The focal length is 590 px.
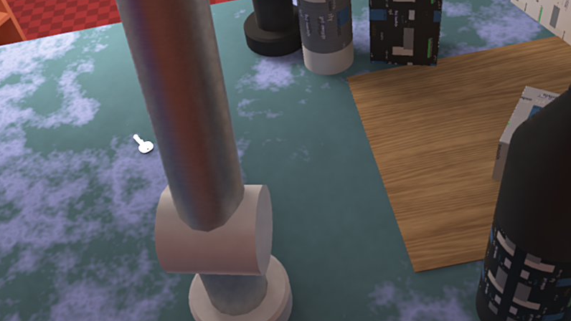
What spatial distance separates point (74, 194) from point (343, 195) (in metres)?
0.357

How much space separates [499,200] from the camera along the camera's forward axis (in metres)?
0.484

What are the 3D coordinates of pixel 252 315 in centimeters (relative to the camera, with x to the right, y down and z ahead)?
(-3.4, 15.6, 59.8)

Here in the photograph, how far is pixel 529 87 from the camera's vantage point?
2.363 feet

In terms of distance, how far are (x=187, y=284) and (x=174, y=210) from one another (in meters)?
0.189

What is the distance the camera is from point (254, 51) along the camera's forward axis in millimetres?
939

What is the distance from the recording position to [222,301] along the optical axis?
1.909 ft

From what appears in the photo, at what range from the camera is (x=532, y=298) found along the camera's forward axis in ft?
1.674

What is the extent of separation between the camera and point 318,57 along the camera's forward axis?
86.6cm

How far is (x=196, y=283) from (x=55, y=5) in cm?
217.0

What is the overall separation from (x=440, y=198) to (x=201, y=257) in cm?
32.6

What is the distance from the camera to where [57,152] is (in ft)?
2.778

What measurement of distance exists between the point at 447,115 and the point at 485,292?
297 mm

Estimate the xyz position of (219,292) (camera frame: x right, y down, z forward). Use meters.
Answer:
(-0.063, 0.127, 0.569)

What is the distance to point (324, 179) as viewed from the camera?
2.465 feet

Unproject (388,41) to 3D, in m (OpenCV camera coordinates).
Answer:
(0.147, -0.171, 0.852)

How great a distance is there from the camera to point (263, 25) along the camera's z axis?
915 mm

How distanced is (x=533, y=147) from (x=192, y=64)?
245mm

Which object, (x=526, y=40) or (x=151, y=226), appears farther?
(x=526, y=40)
